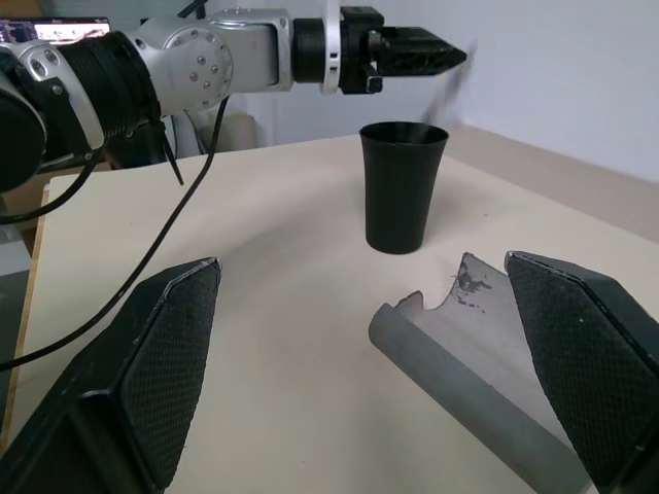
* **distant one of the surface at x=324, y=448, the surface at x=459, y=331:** surface at x=459, y=331
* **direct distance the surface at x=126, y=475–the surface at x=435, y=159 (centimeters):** 34.2
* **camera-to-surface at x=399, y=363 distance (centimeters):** 27.7
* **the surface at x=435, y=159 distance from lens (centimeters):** 35.7
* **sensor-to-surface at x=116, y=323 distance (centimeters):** 6.6
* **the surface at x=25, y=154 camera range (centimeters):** 20.9
